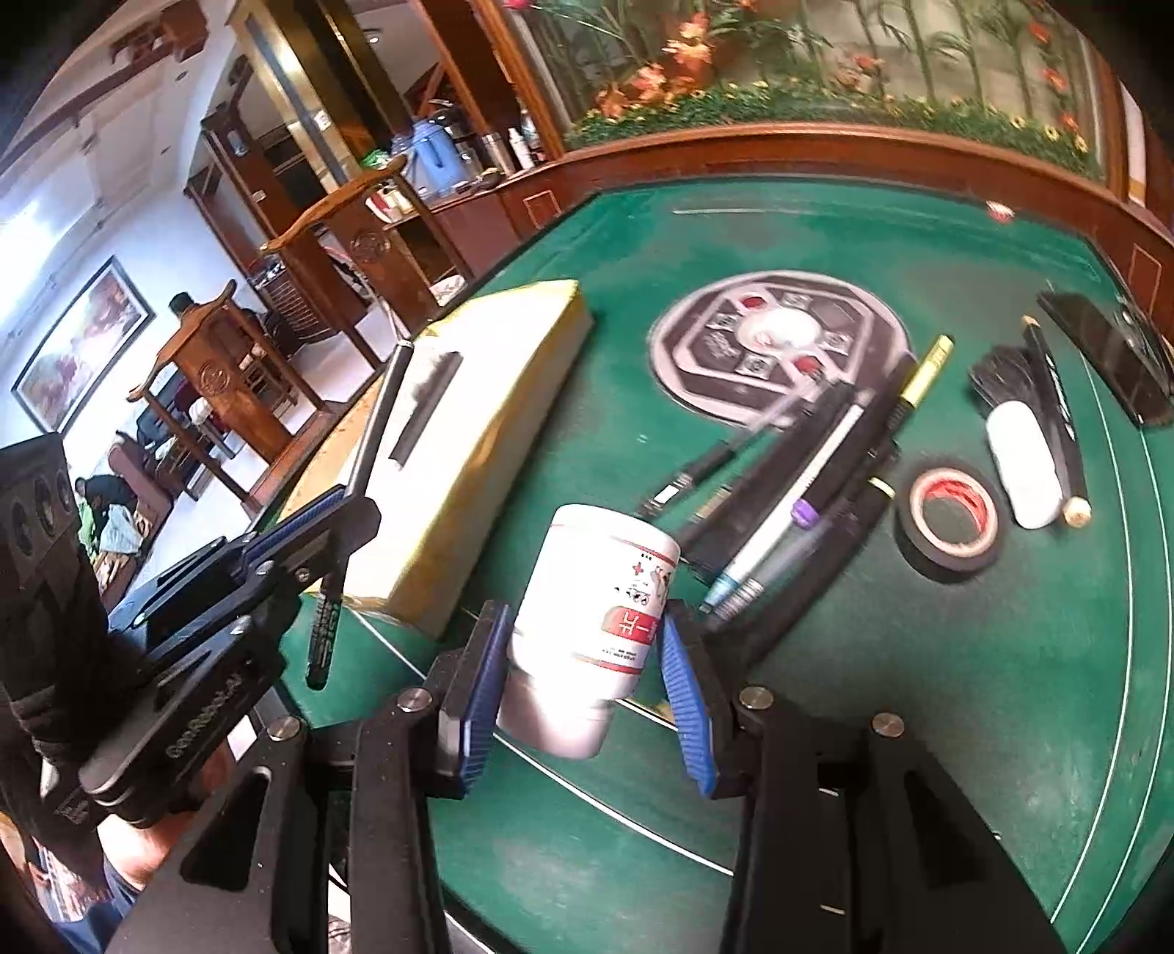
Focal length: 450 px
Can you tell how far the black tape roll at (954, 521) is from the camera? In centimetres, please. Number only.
16.5

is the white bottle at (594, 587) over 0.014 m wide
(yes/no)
yes

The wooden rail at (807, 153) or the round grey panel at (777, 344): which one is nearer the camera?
round grey panel

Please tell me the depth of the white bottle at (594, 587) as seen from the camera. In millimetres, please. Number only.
100

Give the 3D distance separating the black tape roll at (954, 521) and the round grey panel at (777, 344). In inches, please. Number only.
6.7

